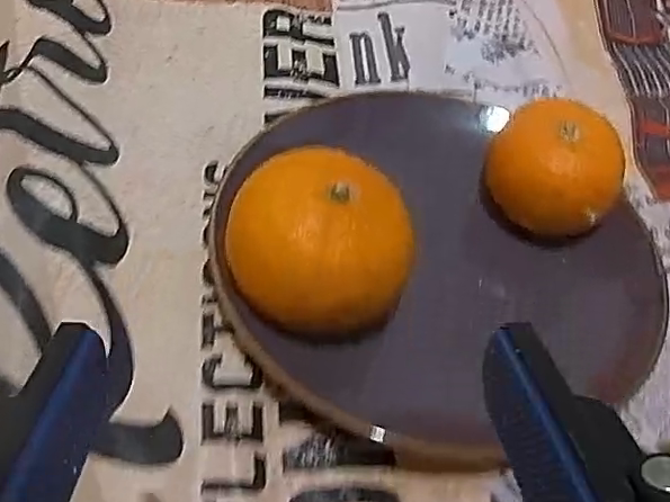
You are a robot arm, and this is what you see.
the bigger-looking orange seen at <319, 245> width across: 65 millimeters
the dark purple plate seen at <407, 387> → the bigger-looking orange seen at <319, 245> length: 64 millimeters
